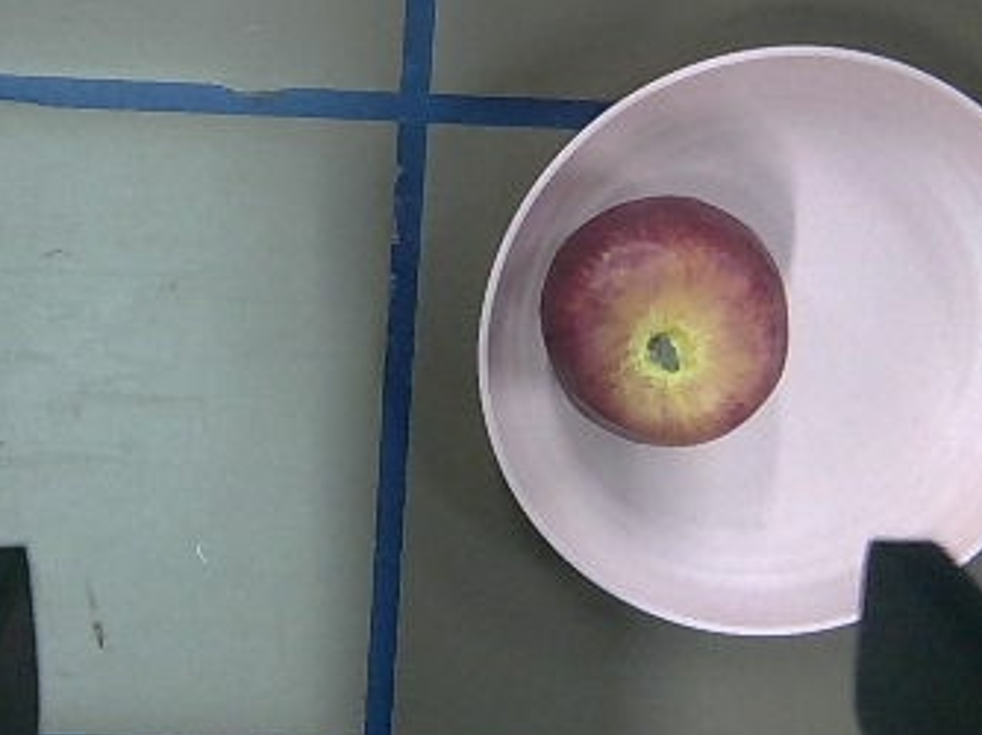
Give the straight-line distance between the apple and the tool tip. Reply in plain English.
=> Roughly 9.9 inches.
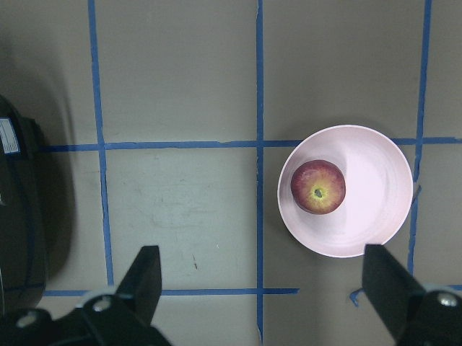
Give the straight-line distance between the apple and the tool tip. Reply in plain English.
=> Roughly 11.7 inches.
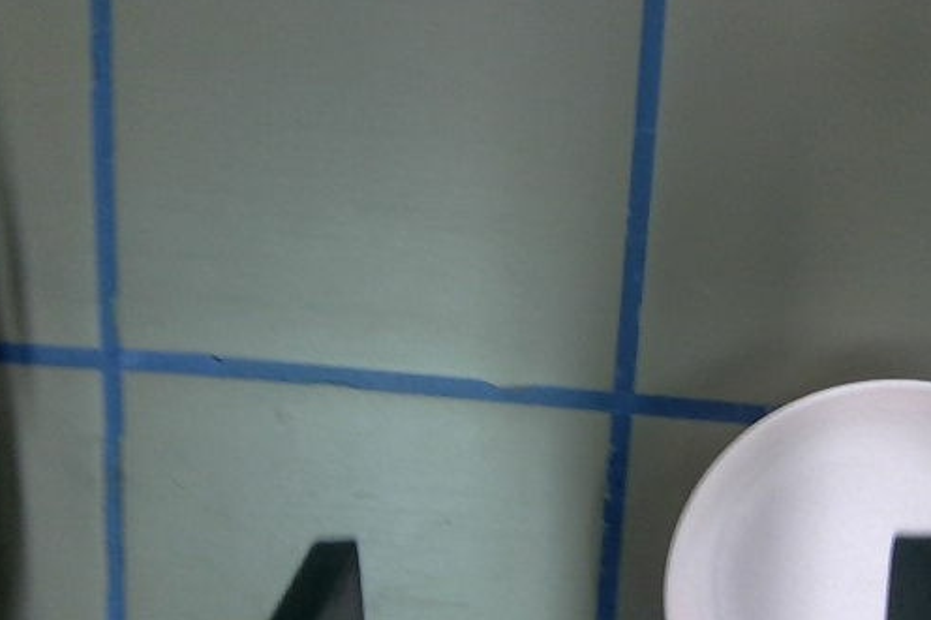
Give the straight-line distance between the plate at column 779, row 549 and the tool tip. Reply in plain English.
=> Roughly 10.5 inches.
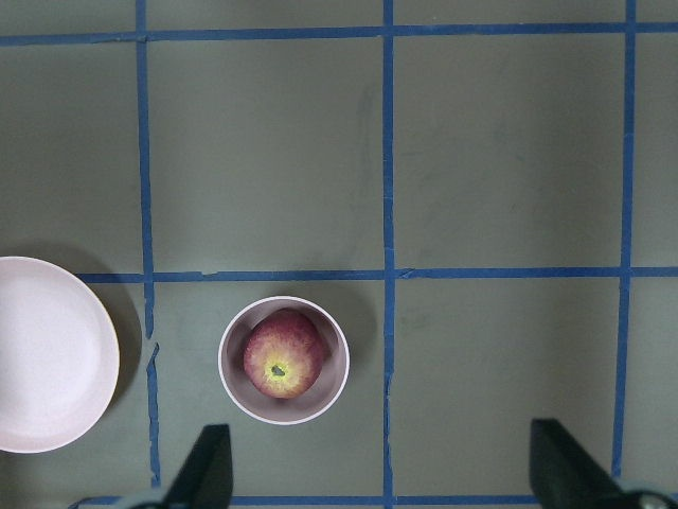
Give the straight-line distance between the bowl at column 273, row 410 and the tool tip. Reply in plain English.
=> Roughly 12.9 inches.
